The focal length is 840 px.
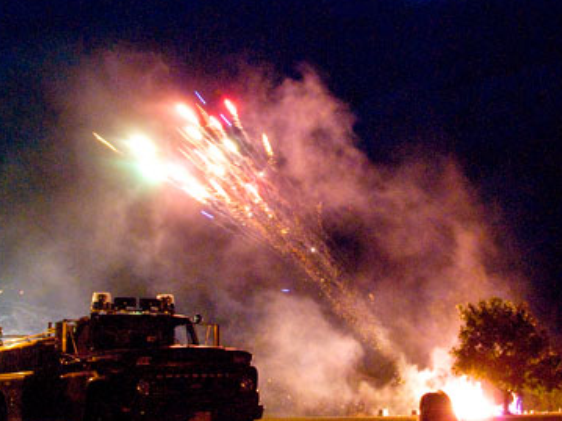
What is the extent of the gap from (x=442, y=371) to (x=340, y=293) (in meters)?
13.6

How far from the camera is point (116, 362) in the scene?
1457 centimetres

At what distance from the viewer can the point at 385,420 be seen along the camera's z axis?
94.1ft

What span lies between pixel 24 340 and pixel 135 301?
287cm

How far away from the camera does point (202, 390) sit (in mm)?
14662

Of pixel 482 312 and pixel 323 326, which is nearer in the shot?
pixel 482 312

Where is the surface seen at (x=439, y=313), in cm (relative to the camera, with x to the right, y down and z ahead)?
(1453, 946, 7709)

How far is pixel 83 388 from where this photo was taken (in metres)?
15.3

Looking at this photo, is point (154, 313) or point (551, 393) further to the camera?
point (551, 393)

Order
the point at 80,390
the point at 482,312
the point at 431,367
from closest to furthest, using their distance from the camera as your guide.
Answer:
1. the point at 80,390
2. the point at 482,312
3. the point at 431,367

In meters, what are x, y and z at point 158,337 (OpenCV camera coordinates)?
(-2.42, 2.52, 17.14)

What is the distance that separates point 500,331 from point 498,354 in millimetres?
1715

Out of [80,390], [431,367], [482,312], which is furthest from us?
[431,367]

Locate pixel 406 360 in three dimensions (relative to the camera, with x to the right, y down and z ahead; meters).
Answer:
(11.81, 14.08, 79.43)

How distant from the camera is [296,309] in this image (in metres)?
77.2

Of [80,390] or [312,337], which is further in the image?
[312,337]

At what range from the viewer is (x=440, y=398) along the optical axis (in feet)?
21.4

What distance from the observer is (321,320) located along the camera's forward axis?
78.9m

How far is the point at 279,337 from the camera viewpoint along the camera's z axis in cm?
7779

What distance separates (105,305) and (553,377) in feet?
175

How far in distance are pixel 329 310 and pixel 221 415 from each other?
65.1 meters

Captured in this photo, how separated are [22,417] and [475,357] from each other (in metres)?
49.7

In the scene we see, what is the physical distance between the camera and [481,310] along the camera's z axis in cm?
6282
